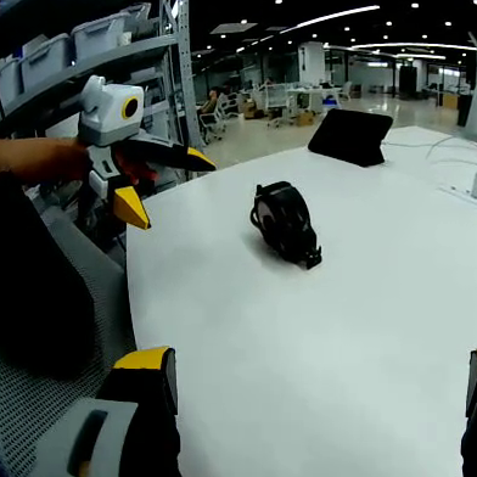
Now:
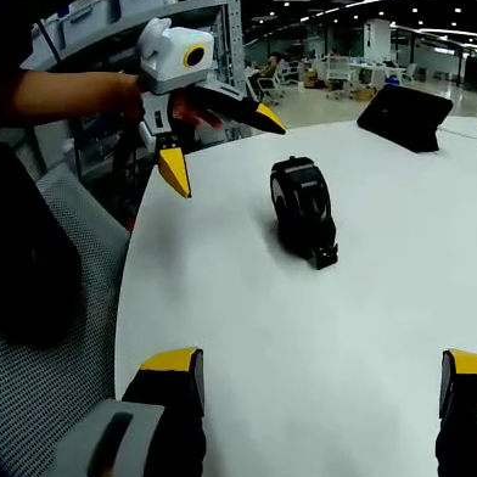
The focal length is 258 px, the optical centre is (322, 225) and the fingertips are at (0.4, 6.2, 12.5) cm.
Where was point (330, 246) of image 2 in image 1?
[314, 249]
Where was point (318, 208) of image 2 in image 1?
[302, 219]
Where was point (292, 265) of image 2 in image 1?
[284, 271]
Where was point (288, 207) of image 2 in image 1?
[277, 222]
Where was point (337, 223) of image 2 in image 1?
[316, 230]
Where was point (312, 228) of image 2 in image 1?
[298, 236]
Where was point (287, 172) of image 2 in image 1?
[272, 194]
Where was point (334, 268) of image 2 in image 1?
[320, 268]
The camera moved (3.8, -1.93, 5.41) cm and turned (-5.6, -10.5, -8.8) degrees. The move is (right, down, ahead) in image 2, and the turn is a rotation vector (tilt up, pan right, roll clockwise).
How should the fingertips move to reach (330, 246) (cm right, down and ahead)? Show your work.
Same point in image 1: (314, 249)
Lens distortion: small
Corrected for the turn = (314, 249) rotated by (5.6, 10.5, 8.8) degrees = (360, 226)
Parallax in x = 360 − 330 = 30 px
Pixels from centre = 360 − 322 = 38 px
Depth = (focal length × move right − pixels from centre × move ahead) ÷ parallax = (258 × 3.8 − 38 × 5.41) ÷ 30 = (980.4 − 205.58) ÷ 30 = 774.82 ÷ 30 = 25.8 cm
Right of the camera = (x − centre x) × depth ÷ focal length = (330 − 322) × 25.8 ÷ 258 = 0.8 cm
Down from the camera = (y − centre y) × depth ÷ focal length = (246 − 225) × 25.8 ÷ 258 = 2.1 cm
Offset = (right, down, depth) − fingertips = (0.8, 2.1, 25.8) − (0.4, 6.2, 12.5) = (0.4, -4.1, 13.3) cm
Between the fingers? no
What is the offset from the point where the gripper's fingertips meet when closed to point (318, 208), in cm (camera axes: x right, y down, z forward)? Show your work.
Same point in image 1: (302, 219)
Lens distortion: small
Corrected for the turn = (302, 219) rotated by (5.6, 10.5, 8.8) degrees = (352, 194)
Parallax in x = 352 − 318 = 34 px
Pixels from centre = 352 − 322 = 30 px
Depth = (focal length × move right − pixels from centre × move ahead) ÷ parallax = (258 × 3.8 − 30 × 5.41) ÷ 34 = (980.4 − 162.3) ÷ 34 = 818.1 ÷ 34 = 24.1 cm
Right of the camera = (x − centre x) × depth ÷ focal length = (318 − 322) × 24.1 ÷ 258 = -0.4 cm
Down from the camera = (y − centre y) × depth ÷ focal length = (208 − 225) × 24.1 ÷ 258 = -1.6 cm
Offset = (right, down, depth) − fingertips = (-0.4, -1.6, 24.1) − (0.4, 6.2, 12.5) = (-0.8, -7.8, 11.6) cm
Between the fingers? no
